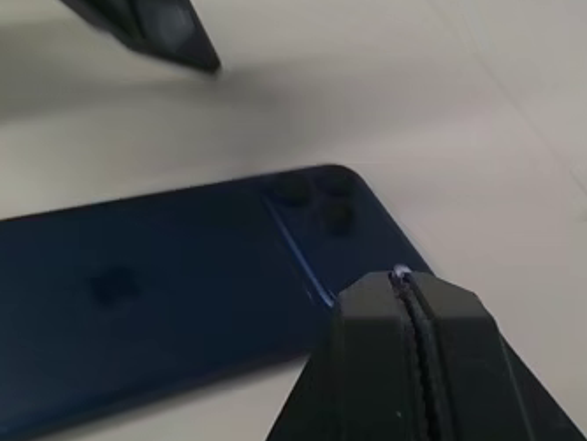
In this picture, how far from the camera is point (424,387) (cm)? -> 6.8
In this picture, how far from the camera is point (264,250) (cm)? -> 23.2
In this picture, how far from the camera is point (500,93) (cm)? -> 33.4
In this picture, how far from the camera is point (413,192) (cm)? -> 27.1
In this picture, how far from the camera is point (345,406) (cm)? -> 6.5
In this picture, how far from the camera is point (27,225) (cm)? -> 22.4
